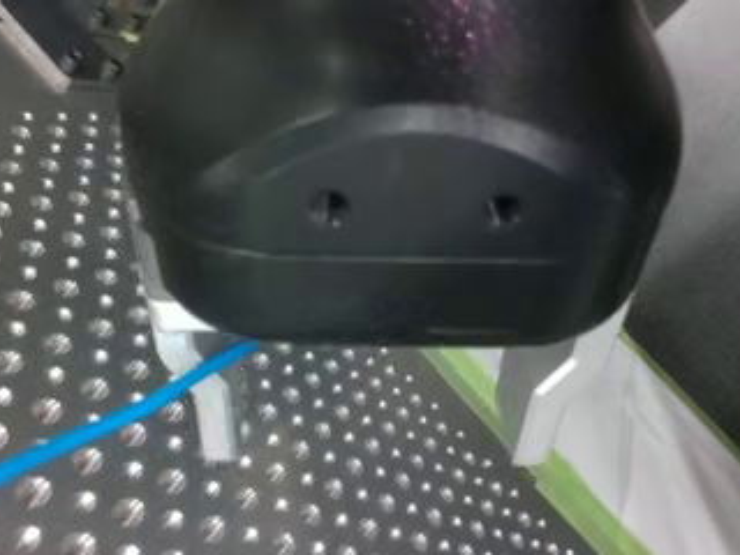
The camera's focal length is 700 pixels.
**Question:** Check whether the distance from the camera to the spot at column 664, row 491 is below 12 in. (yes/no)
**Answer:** no

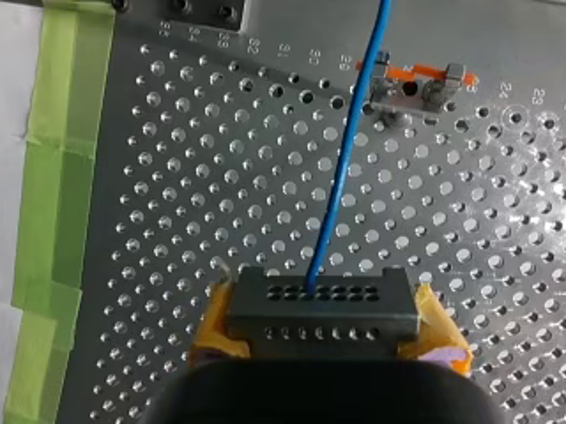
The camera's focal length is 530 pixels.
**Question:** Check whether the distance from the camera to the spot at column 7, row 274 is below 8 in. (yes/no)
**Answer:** no

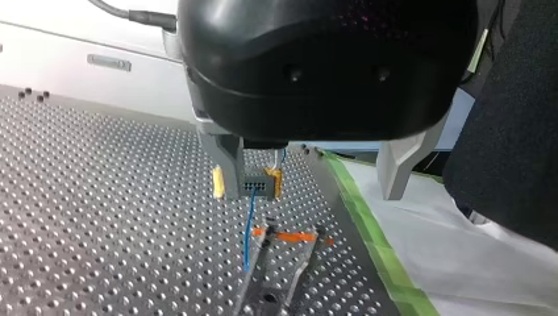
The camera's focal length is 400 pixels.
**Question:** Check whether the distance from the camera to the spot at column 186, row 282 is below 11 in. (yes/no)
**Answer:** no

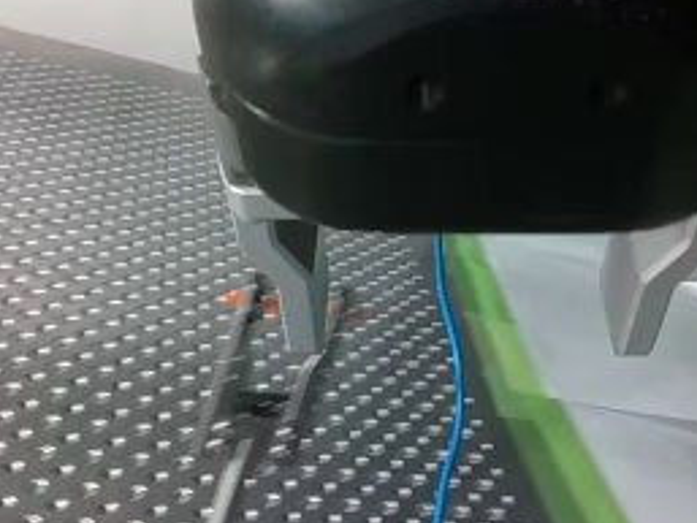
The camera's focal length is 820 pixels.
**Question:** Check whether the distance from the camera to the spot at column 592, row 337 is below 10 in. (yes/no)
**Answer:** no

